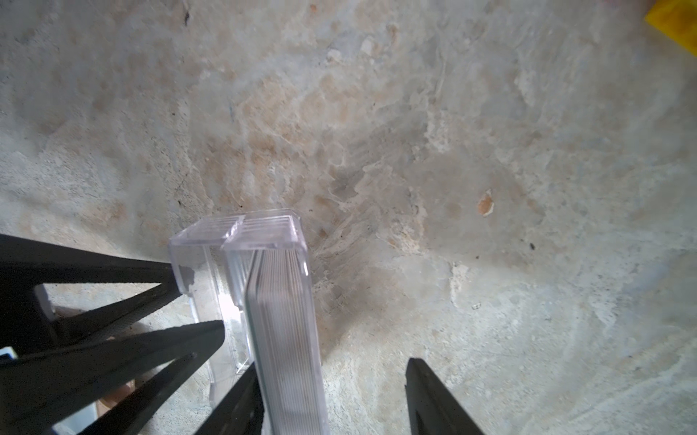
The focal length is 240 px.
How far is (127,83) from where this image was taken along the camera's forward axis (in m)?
0.141

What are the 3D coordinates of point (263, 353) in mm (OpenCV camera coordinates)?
(-25, 38, 82)

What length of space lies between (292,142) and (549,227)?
144mm

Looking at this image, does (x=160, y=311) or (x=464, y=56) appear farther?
(x=160, y=311)

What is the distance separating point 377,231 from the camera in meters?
0.141

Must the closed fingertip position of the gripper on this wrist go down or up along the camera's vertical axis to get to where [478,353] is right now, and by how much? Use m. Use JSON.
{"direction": "down", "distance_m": 0.020}

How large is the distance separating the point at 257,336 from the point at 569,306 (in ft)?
0.545

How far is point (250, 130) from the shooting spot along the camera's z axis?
0.453 ft

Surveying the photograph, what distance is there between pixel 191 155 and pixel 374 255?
4.82 inches

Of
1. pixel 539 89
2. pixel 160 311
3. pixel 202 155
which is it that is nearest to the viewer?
pixel 539 89

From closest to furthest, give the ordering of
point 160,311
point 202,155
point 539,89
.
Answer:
1. point 539,89
2. point 202,155
3. point 160,311

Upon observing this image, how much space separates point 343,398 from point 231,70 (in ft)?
0.671

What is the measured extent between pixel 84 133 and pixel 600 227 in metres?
0.299

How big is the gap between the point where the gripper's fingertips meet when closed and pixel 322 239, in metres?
0.070

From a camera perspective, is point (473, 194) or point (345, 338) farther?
point (345, 338)

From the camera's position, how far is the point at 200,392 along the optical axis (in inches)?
7.47

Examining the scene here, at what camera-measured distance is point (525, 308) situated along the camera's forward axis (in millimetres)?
140

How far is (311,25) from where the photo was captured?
0.122m

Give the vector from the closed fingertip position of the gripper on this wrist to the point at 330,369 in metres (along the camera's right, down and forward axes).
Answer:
(-0.005, 0.038, 0.072)

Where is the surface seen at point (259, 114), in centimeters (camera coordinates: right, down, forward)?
(-4.3, -6.0, 13.5)

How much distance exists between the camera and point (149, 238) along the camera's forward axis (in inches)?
6.43

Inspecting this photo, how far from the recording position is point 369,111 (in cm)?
12.8

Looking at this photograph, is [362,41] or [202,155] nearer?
[362,41]

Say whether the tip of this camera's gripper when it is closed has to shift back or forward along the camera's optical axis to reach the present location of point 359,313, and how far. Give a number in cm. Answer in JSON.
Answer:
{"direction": "forward", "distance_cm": 5.9}

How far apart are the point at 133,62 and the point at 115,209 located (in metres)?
0.085

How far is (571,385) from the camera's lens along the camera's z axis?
0.147 metres

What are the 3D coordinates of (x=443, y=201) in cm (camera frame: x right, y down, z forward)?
(5.7, -1.5, 13.3)
